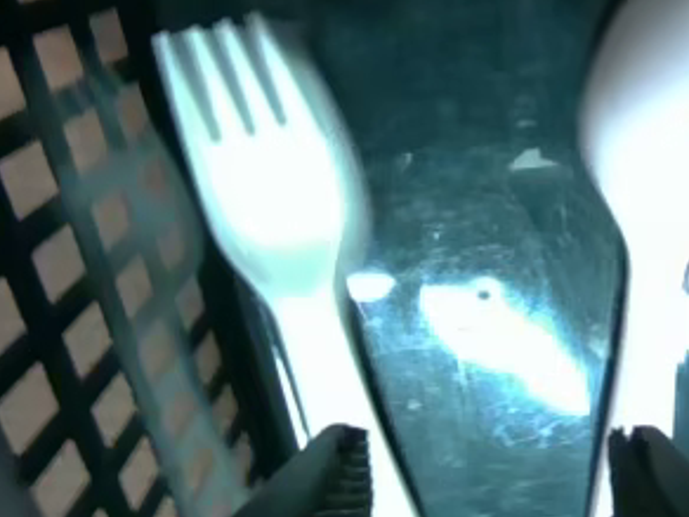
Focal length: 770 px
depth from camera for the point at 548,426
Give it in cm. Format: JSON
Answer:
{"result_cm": 17.6}
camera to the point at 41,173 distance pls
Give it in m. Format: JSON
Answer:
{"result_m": 0.106}
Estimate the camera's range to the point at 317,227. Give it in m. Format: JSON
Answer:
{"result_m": 0.142}
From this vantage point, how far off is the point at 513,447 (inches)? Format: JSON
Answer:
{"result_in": 7.1}
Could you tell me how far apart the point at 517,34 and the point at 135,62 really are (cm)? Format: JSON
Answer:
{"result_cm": 6.7}
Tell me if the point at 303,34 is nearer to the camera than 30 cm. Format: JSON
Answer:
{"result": true}
